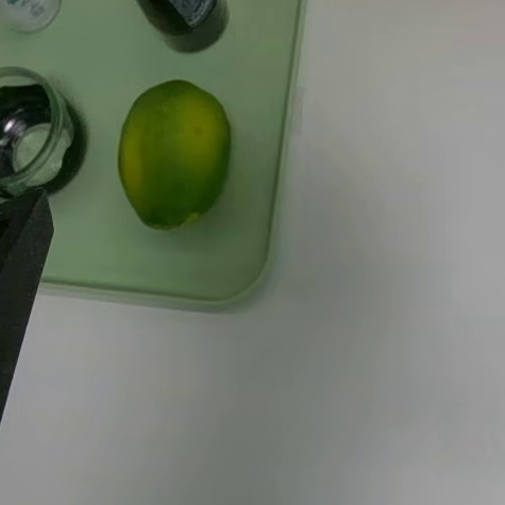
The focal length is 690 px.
(1) Check whether the width of the green fruit at pixel x=175, y=131 is under 0.09m.
Solution: Yes
(2) Depth reading at the green fruit at pixel x=175, y=131?
Solution: About 0.364m
